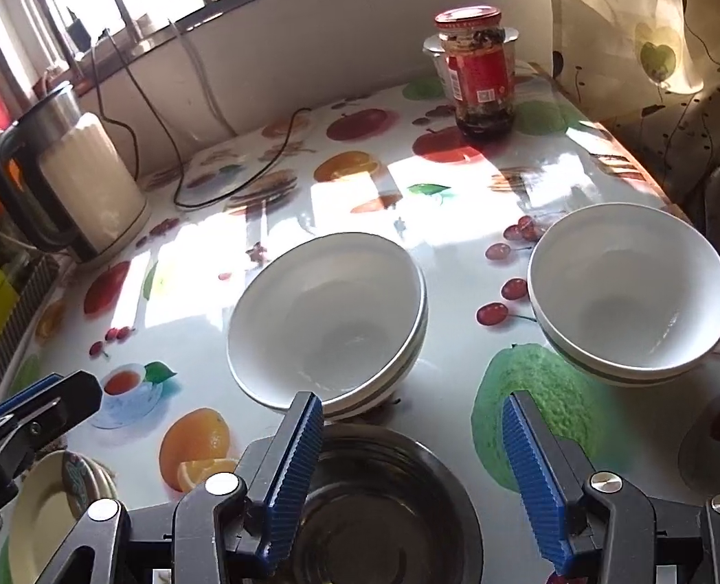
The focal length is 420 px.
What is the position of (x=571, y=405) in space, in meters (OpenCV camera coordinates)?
(0.114, 0.063, 0.204)

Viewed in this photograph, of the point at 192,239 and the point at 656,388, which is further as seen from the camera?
the point at 192,239

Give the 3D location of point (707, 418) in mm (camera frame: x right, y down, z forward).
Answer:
(185, 70, 163)

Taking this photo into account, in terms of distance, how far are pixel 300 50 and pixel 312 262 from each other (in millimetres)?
463

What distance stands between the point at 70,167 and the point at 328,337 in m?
0.427

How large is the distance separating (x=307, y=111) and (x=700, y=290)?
584 millimetres

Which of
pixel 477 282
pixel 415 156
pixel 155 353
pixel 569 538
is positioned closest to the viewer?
pixel 569 538

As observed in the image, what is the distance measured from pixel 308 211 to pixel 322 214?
19mm

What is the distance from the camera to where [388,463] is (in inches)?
7.41

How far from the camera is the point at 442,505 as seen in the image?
0.540 feet

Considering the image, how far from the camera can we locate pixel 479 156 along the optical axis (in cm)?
38.6

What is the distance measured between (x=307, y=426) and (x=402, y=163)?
35.9 cm

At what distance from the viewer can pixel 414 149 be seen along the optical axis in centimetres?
43.0

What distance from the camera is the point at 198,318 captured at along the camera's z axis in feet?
1.162

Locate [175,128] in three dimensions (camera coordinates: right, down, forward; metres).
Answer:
(-0.318, -0.272, 0.629)

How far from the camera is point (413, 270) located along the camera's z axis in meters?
0.208

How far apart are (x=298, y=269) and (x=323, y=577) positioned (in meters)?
0.174

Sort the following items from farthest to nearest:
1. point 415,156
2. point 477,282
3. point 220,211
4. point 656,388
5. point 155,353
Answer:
point 220,211 → point 415,156 → point 155,353 → point 477,282 → point 656,388

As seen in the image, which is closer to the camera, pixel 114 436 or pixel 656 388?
pixel 656 388

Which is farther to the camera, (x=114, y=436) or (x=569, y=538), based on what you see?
(x=114, y=436)

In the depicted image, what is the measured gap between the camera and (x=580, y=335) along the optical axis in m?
0.215

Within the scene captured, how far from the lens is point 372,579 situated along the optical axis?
0.176 m

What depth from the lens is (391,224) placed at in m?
0.354
